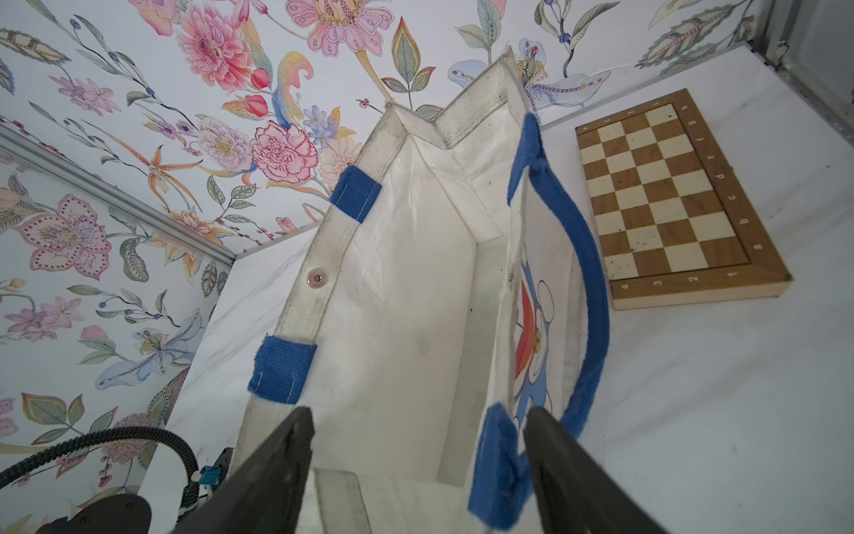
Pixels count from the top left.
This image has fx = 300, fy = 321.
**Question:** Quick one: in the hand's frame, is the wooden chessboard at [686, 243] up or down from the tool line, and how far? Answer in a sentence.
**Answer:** The up/down move of the end effector in its own frame that lines it up with the wooden chessboard at [686, 243] is 2.8 centimeters down.

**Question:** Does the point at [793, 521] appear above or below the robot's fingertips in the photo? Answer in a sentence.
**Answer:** The point at [793, 521] appears below the robot's fingertips in the photo.

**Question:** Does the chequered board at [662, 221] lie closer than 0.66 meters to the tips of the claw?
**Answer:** yes

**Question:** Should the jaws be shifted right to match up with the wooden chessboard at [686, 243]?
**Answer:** yes

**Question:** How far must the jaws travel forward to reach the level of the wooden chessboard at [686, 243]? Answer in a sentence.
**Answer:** Along the tool axis, the wooden chessboard at [686, 243] sits beyond the tool tip by 19.6 centimeters.

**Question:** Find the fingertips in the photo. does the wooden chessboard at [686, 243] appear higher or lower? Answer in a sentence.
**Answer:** In the photo, the wooden chessboard at [686, 243] appears higher than the fingertips.

